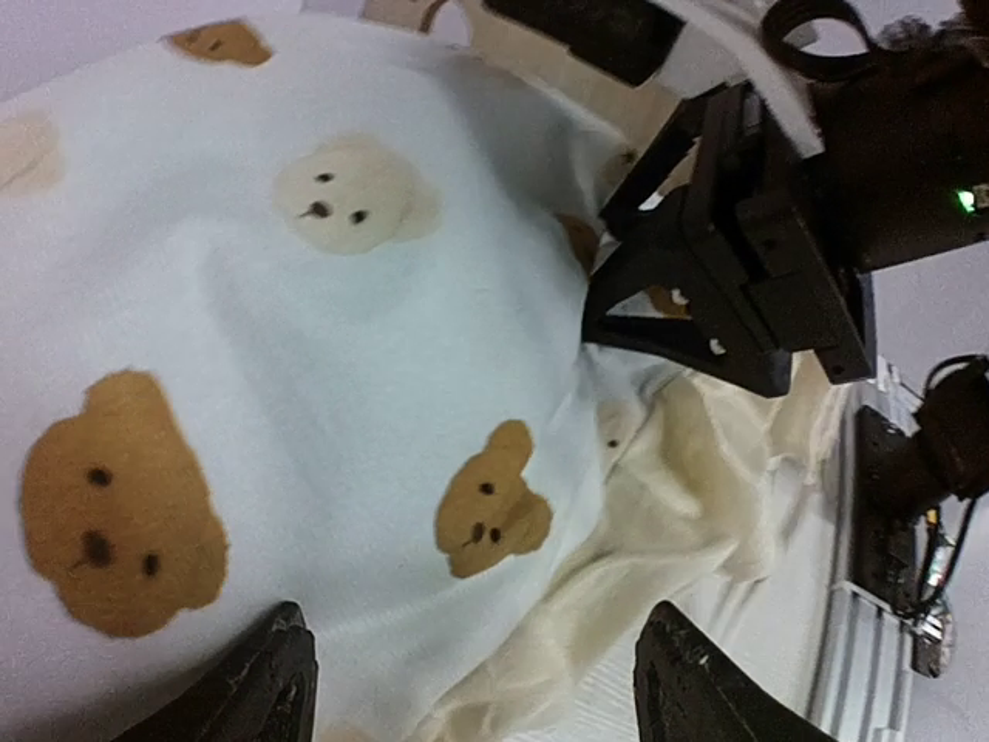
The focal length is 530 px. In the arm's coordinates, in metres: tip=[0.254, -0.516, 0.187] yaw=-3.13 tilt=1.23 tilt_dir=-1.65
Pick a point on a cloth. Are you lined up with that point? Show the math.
Cloth: at (699, 413)
Where the gripper would land, going straight down: (443, 668)
Error right in the image ≈ 0.090 m
Error up in the image ≈ 0.088 m
Image right, in the arm's axes = (cos(yaw), sin(yaw)) = (cos(-3.13), sin(-3.13)) = (-1.000, -0.012)
Image up, in the arm's axes = (-sin(yaw), cos(yaw)) = (0.012, -1.000)
Move = error right * image right + error up * image up = 0.090 * (-1.000, -0.012) + 0.088 * (0.012, -1.000) = (-0.089, -0.089) m
Goal = tip + move = (0.254, -0.516) + (-0.089, -0.089) = (0.165, -0.605) m
Length of the move = sqrt((-0.089)^2 + (-0.089)^2) = 0.126 m
Lined up (within 0.02 m)? 0.126 >= 0.02, so no
